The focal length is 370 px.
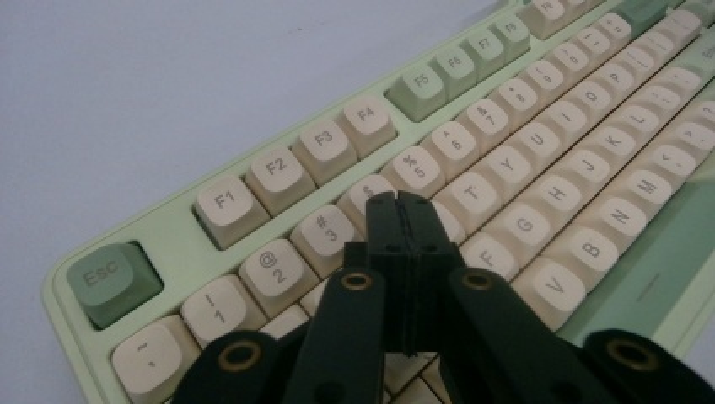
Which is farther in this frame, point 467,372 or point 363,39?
point 363,39

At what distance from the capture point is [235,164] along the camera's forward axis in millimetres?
129

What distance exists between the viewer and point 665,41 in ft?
0.566

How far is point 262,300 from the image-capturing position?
4.06 inches

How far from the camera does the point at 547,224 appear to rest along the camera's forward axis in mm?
122

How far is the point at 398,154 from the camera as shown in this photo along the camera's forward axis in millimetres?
128

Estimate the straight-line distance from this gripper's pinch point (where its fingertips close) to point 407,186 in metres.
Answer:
0.018

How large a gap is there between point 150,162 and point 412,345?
14.3 cm

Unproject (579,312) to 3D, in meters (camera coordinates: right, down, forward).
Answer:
(0.068, 0.034, 0.111)

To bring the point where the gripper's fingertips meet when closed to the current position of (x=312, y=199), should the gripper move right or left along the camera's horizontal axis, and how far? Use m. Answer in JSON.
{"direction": "left", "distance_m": 0.025}

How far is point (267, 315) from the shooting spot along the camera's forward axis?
10.5 cm

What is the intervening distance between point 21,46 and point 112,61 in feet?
0.179

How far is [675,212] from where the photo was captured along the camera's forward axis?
12.7 centimetres

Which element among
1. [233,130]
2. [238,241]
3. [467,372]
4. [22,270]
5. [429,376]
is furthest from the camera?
[233,130]

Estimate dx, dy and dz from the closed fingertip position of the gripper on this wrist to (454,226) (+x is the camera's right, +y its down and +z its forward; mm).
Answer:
(22, 2, 8)

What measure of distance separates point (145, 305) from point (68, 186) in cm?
9.1

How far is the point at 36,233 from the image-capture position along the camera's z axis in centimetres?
14.4

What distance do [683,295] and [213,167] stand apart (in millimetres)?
180

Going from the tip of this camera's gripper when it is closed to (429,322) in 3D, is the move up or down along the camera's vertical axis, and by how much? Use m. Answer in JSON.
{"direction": "down", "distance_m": 0.019}

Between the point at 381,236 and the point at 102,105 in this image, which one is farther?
the point at 102,105

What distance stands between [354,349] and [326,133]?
0.284 feet

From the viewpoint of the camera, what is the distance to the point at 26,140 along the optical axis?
16.8 cm

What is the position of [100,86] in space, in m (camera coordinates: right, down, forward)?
(-0.132, -0.060, 0.188)

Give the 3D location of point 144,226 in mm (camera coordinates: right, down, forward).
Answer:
(-66, 8, 114)

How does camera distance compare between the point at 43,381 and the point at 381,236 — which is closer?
the point at 381,236

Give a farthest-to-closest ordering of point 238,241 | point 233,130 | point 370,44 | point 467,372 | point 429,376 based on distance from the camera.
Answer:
point 370,44 > point 233,130 > point 238,241 > point 429,376 > point 467,372
